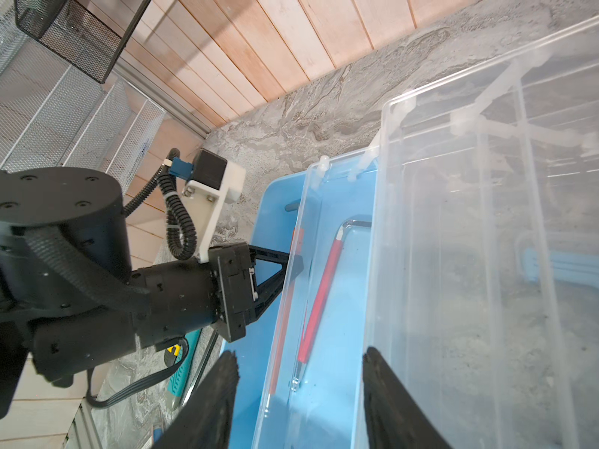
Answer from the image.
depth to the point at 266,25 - 45.0 centimeters
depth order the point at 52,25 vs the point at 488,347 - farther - the point at 52,25
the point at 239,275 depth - 19.4 centimeters
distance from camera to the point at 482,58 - 27.4 centimeters
